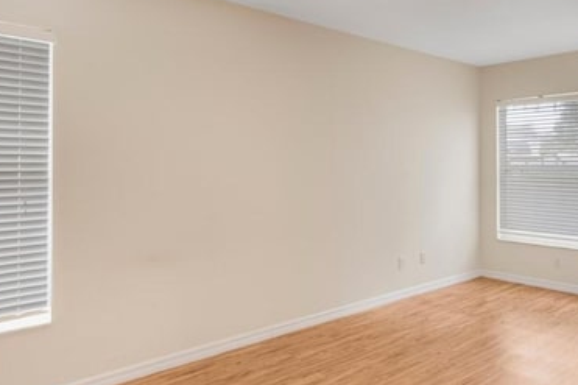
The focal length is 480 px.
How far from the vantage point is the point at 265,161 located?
3.91 meters

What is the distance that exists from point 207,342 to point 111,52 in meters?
2.15

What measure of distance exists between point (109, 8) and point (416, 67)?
336cm

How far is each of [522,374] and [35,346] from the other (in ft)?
10.1

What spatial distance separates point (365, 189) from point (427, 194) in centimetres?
104

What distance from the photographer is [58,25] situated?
287 cm

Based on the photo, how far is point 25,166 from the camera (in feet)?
9.27

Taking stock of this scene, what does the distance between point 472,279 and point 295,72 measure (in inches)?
140

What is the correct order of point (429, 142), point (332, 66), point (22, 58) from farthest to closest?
point (429, 142), point (332, 66), point (22, 58)

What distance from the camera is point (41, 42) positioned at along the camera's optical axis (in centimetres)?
282

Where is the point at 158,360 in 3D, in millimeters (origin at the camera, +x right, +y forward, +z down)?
(-884, 3388, 1133)

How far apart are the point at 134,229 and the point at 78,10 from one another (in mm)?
1430

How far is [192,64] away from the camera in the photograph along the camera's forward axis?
3.43 meters

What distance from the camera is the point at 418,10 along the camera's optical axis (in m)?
3.73

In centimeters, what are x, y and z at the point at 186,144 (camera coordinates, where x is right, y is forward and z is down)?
(-73, 344, -35)

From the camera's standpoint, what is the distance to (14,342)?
2824 mm

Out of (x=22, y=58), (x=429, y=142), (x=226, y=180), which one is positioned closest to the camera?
(x=22, y=58)

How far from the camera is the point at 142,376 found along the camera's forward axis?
3.32 meters

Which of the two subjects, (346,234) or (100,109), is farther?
(346,234)

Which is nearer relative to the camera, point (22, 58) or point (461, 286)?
point (22, 58)

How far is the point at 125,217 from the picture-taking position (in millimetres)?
3181

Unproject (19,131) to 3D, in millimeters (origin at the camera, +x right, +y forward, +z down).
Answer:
(-1547, 2789, -357)

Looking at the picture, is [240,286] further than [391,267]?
No
